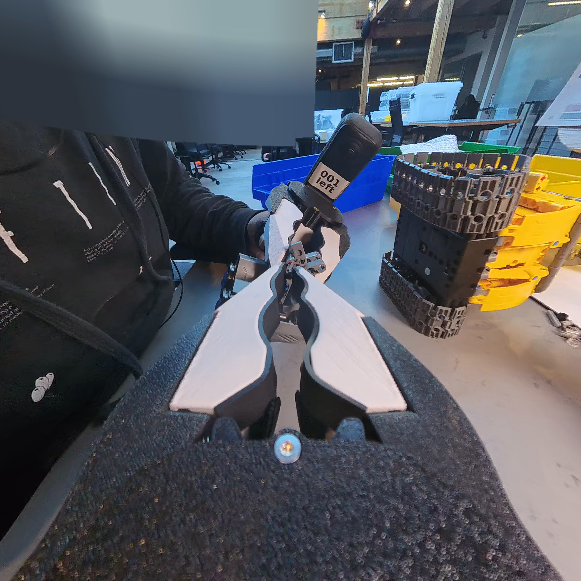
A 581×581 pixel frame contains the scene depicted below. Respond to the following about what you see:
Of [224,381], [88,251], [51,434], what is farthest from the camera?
[88,251]

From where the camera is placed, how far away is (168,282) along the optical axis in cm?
31.8

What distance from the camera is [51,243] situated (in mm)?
182

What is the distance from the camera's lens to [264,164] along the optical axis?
1.997ft

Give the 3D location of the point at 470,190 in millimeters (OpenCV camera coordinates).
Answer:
(124, -69, 168)

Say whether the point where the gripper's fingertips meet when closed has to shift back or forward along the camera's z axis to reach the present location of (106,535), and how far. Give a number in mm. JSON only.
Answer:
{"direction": "back", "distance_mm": 112}

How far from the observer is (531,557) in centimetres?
4.1

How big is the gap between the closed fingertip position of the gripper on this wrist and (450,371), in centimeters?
17.1

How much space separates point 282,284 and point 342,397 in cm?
6.9

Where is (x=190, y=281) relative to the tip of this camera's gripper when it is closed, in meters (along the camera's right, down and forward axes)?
(-0.147, 0.001, 0.205)

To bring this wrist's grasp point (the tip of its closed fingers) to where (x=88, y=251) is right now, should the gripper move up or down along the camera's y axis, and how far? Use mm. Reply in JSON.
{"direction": "up", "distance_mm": 19}

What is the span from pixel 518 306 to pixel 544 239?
4.72 inches

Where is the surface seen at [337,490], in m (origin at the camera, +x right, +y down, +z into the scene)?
(0.009, 0.037, 0.046)

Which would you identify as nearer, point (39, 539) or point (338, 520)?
point (338, 520)

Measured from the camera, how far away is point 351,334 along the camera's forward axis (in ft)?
0.282

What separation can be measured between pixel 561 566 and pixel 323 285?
7.01 inches

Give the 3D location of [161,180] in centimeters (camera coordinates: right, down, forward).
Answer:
(-18.6, -15.9, 35.2)

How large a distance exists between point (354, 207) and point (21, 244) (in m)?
0.570

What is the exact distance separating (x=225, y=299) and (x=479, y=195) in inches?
7.17

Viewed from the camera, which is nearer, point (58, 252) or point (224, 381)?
point (224, 381)

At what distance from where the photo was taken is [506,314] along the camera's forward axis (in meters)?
0.263

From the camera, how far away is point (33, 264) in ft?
0.557

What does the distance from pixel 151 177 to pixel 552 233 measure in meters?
0.442

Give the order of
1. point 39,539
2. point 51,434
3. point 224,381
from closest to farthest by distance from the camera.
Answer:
point 224,381 → point 39,539 → point 51,434

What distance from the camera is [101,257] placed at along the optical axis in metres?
0.221

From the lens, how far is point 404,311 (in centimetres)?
26.8

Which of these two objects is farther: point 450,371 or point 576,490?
point 450,371
